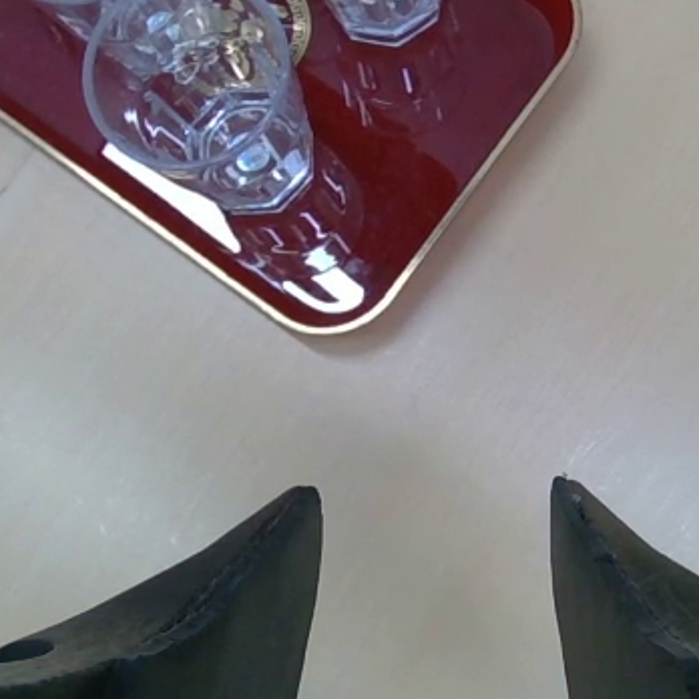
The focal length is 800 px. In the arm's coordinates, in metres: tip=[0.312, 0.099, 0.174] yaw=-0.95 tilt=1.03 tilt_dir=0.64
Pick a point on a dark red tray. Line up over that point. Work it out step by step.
Dark red tray: pixel (414, 121)
Where the gripper would land: (463, 511)
Gap right in the image ≈ -0.016 m
Gap up in the image ≈ 0.149 m
Image right, in the arm's axes = (cos(yaw), sin(yaw)) = (cos(-0.95), sin(-0.95)) = (0.582, -0.813)
Image up, in the arm's axes = (-sin(yaw), cos(yaw)) = (0.813, 0.582)
Move = gap right * image right + gap up * image up = -0.016 * (0.582, -0.813) + 0.149 * (0.813, 0.582) = (0.112, 0.100) m
Goal = tip + move = (0.312, 0.099) + (0.112, 0.100) = (0.424, 0.199) m
Distance to move = sqrt(0.112^2 + 0.100^2) = 0.150 m
Lined up already (within 0.02 m)? 0.150 >= 0.02, so no
